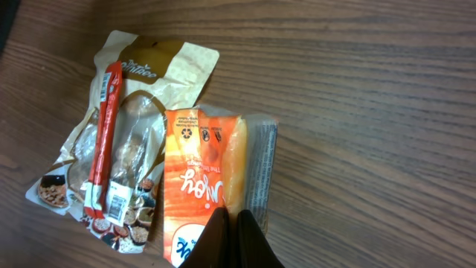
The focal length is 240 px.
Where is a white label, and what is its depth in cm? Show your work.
Pixel: (120, 192)
Edge pixels: (111, 222), (121, 186)
Size in pixels = √((121 − 111)² + (222 − 186)²) = 37 px
Real size ≈ 3.8 cm
Distance from the camera = focal length × real size ÷ size in pixels = 240 × 3.8 ÷ 37 = 24.6 cm
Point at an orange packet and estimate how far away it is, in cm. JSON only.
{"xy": [205, 142], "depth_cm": 10.3}
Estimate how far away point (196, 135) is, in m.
0.107
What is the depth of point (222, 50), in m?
0.250
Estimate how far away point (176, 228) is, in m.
0.107
